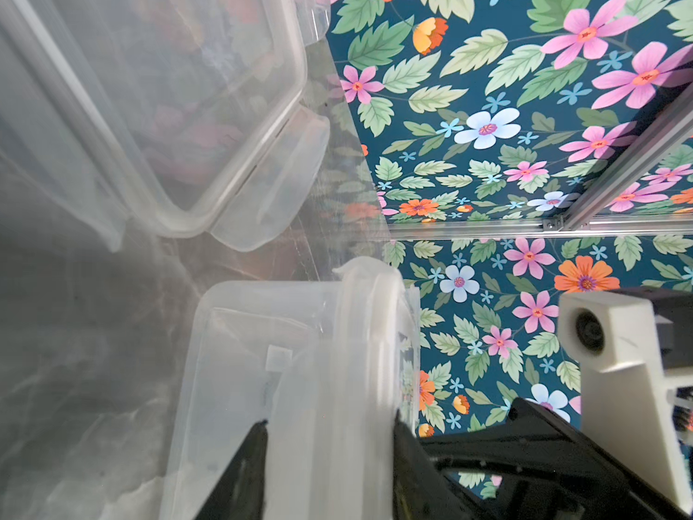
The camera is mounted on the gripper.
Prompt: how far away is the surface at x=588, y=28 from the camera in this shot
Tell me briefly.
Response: Estimated at 31.7 centimetres.

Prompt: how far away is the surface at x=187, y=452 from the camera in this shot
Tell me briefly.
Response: Estimated at 11.9 centimetres.

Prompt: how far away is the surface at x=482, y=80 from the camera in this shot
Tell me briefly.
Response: Estimated at 37.7 centimetres.

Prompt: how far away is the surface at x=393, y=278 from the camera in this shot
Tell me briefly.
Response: Estimated at 10.6 centimetres.

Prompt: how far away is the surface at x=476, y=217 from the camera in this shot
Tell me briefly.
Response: Estimated at 74.9 centimetres.

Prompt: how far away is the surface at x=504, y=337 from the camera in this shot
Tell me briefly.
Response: Estimated at 73.5 centimetres.

